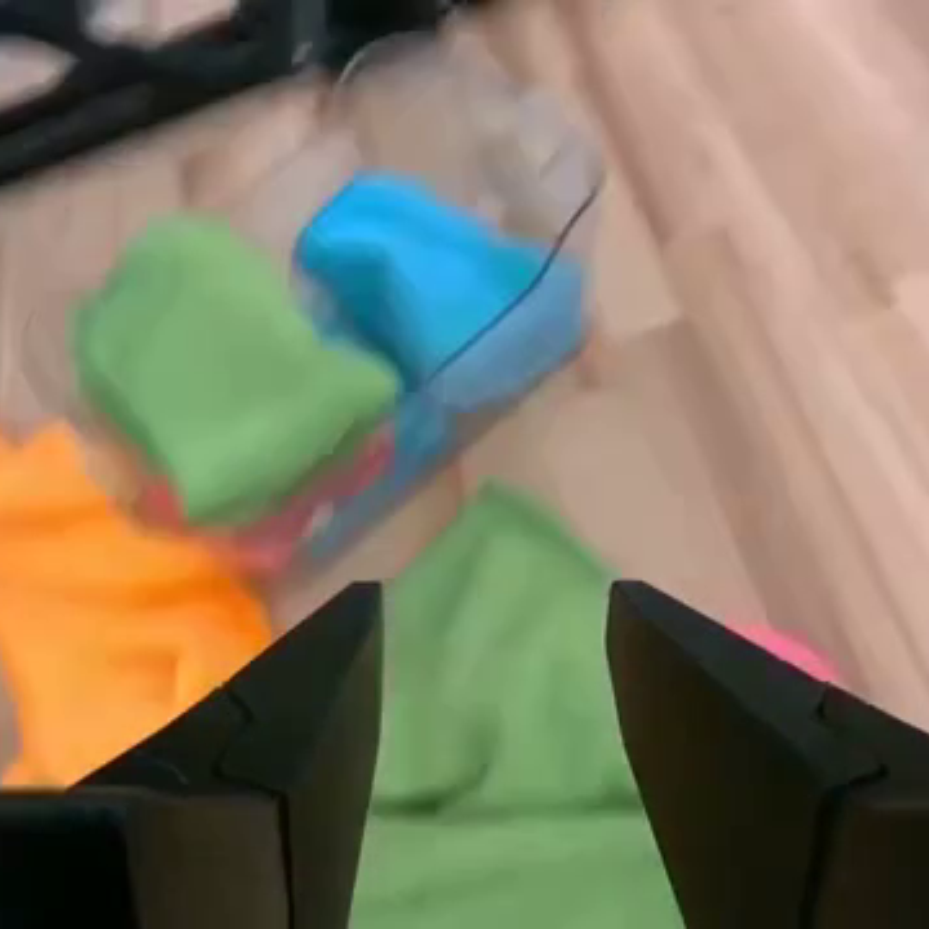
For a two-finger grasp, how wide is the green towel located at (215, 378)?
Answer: 10 cm
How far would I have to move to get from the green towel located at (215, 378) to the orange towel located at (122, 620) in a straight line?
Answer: 14 cm
